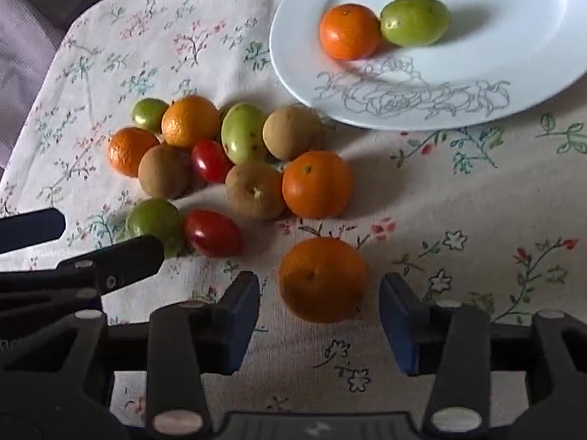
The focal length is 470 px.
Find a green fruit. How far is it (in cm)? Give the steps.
Pixel: (416, 19)
Edges: (380, 20), (450, 20)
Size in pixels = 450 - 380 = 70 px
Physical size ~ 3.5 cm
Depth = focal length * physical size / size in pixels = 470 * 3.5 / 70 = 23.5 cm
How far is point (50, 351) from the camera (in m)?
0.074
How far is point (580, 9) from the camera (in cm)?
20.4
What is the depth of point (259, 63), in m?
0.290
